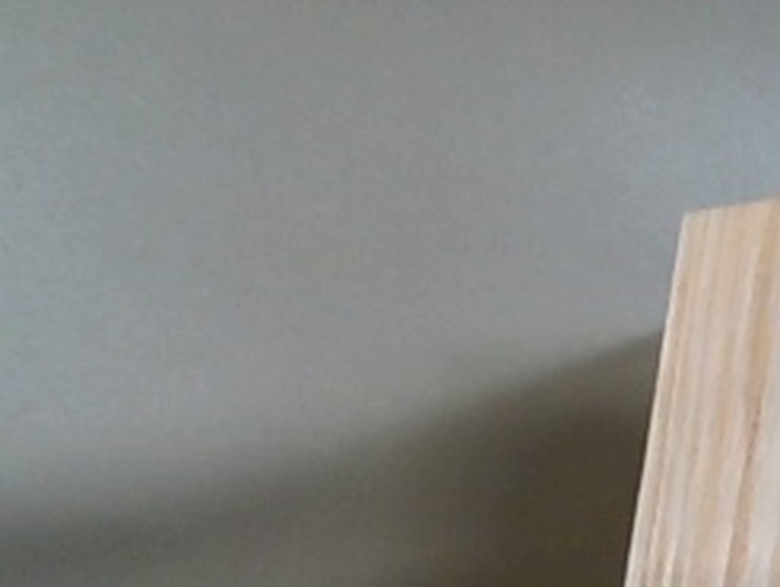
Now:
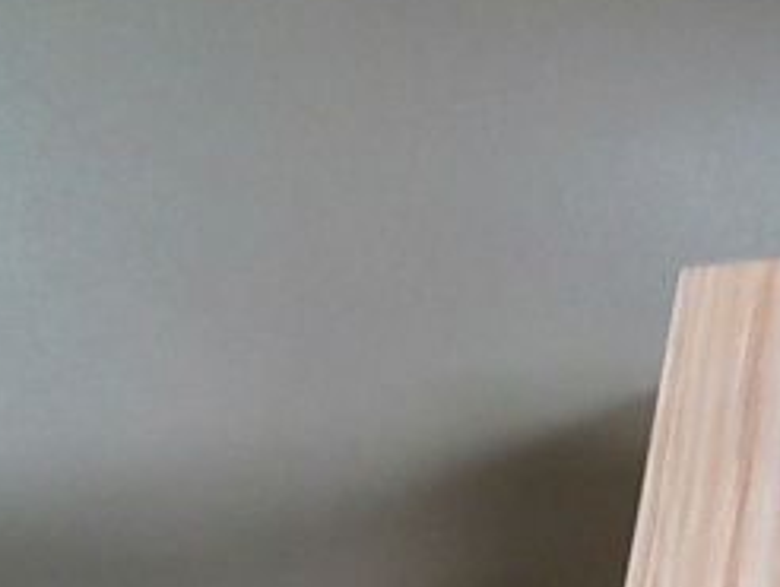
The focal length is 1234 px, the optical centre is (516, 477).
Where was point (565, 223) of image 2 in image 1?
[549, 190]
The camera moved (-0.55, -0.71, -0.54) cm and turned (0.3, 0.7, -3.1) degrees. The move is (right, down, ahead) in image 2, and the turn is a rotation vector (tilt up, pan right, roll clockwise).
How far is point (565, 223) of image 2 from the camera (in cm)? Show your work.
Same point in image 1: (549, 190)
Lens distortion: small
Without the rotation = (549, 190) rotated by (-0.3, -0.7, 3.1) degrees = (549, 199)
Shift in y = 199 - 223 = -24 px
Pixels from centre = 199 - 477 = -278 px
Depth = (focal length * move down - pixels from centre * move ahead) / shift = (1234 * (-0.71) - (-278) * (-0.54)) / (-24) = (-876.14 - 150.12) / (-24) = -1026.26 / (-24) = 42.8 cm
